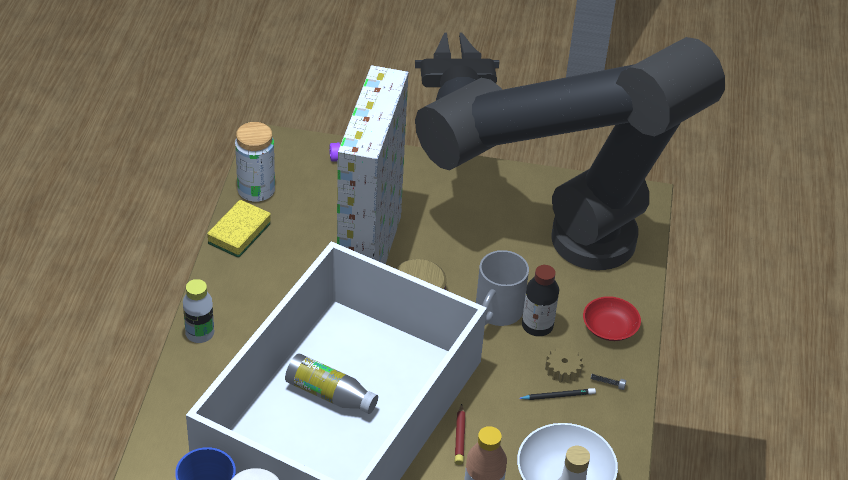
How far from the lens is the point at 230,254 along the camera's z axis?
2.50 meters

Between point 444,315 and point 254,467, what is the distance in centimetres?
38.2

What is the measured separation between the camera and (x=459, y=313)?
231.1cm

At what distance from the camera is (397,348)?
238.0 centimetres

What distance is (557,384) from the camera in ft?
7.71

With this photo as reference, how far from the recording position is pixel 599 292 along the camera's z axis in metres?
2.48

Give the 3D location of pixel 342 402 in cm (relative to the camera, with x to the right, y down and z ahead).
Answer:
(-11.6, 23.2, 226.9)

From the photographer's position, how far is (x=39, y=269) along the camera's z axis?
3742 mm

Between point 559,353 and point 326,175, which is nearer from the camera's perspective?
point 559,353

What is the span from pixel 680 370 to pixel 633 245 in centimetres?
116.5

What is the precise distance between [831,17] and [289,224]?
8.307 ft

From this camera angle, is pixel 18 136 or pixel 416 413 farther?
pixel 18 136

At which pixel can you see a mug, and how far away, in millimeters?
(502,287), 2364 millimeters

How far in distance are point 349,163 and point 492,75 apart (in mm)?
367

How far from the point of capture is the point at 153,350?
358.4 cm

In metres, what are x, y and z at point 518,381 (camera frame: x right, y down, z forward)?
(0.140, 0.209, 2.350)

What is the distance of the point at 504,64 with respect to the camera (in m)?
4.36

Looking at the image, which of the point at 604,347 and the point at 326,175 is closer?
the point at 604,347
